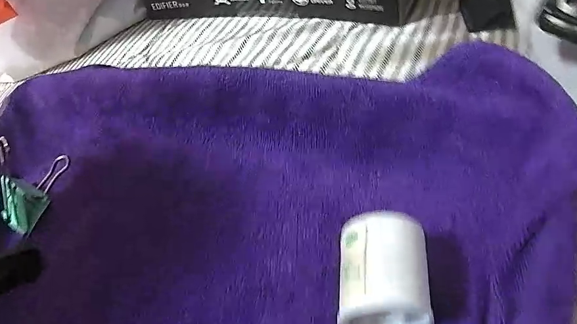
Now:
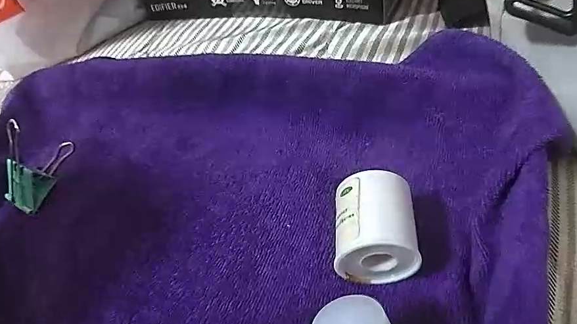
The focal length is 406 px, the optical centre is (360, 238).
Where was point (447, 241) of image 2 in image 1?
[464, 292]
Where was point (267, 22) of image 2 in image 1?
[273, 23]
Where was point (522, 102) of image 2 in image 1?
[553, 133]
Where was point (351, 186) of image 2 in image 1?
[357, 234]
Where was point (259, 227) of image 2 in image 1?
[258, 265]
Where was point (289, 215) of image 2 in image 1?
[291, 253]
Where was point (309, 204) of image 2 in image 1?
[313, 243]
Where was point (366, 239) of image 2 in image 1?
[373, 296]
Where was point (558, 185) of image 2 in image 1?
out of view
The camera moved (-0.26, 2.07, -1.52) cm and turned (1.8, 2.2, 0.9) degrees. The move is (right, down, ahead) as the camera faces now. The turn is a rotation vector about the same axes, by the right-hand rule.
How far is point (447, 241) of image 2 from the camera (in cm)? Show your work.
Same point in image 1: (464, 292)
Lens distortion: small
Corrected for the turn = (464, 292) rotated by (-1.8, -2.2, -0.9) degrees = (449, 303)
Disparity in y = 303 − 241 = 62 px
Pixels from centre = 303 − 238 = 65 px
Depth = (focal length × move down − pixels from centre × move ahead) / disparity = (406 × 2.07 − 65 × (-1.52)) / 62 = (840.42 − (-98.8)) / 62 = 939.22 / 62 = 15.1 cm
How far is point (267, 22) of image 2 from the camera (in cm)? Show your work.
Same point in image 1: (273, 23)
Lens distortion: too large to triangulate
Estimated depth ≈ 26.2 cm
